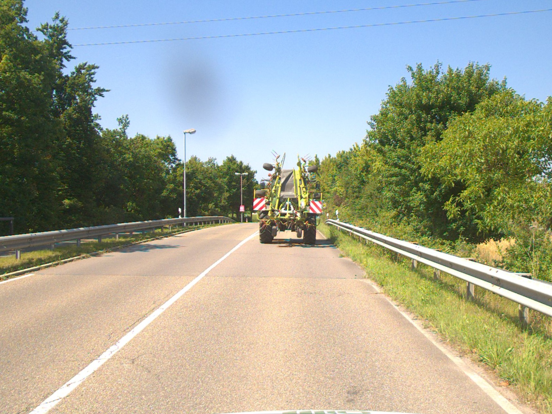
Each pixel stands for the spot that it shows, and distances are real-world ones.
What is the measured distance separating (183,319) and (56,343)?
1.76m

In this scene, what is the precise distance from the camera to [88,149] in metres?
33.6

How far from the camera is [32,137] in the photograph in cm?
2301

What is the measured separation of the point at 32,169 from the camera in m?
24.2

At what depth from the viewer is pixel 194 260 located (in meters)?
15.8

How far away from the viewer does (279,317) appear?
25.4 ft

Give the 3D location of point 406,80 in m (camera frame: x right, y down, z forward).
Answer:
(5.48, -5.06, 23.26)

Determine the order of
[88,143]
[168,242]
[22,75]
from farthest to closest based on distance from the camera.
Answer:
[88,143], [168,242], [22,75]

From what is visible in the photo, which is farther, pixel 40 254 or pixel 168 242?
pixel 168 242

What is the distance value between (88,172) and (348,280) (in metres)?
24.7

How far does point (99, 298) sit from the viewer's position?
919cm

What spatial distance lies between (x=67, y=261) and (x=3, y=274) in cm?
288

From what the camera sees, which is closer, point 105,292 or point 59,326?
point 59,326

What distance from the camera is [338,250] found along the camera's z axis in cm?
2014

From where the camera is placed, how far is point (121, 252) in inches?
710

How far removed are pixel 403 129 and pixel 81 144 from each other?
67.8 feet

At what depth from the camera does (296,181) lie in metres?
22.6

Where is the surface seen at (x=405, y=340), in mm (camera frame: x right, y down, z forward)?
(1488, 1464, 6349)

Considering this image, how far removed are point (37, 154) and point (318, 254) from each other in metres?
13.8

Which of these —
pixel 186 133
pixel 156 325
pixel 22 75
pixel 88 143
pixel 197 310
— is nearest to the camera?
pixel 156 325

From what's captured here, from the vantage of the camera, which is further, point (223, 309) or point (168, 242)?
point (168, 242)

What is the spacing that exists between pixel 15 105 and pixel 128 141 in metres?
17.1

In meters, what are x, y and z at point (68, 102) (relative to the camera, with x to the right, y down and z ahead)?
(-11.71, -5.64, 31.96)
